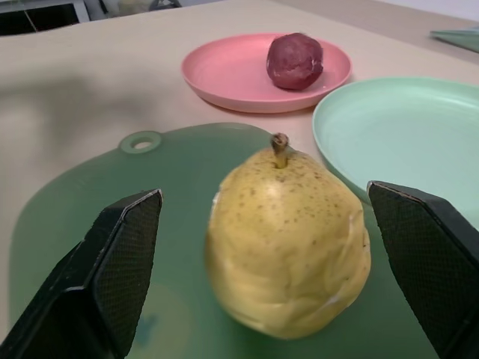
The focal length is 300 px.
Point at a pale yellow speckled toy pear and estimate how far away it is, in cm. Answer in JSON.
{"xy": [288, 256], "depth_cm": 9.3}
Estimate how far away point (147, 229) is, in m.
0.086
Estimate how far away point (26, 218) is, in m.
0.201
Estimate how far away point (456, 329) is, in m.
0.061
